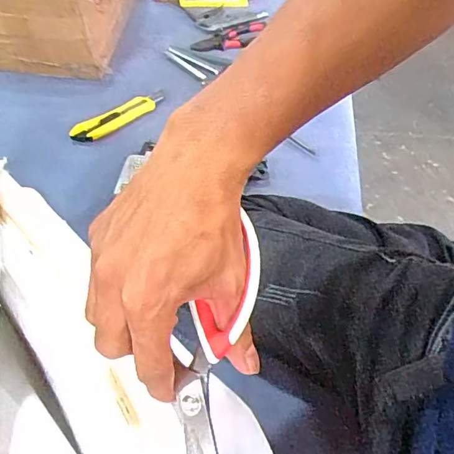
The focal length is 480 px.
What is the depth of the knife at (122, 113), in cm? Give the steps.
Opposite edges: (71, 139), (164, 96)
True size across the view ≈ 15.9 cm
Size in the image = √((164 - 71)² + (139 - 96)²) = 102 px
Depth = focal length × true size / size in the image = 480 × 15.9 / 102 = 74.8 cm
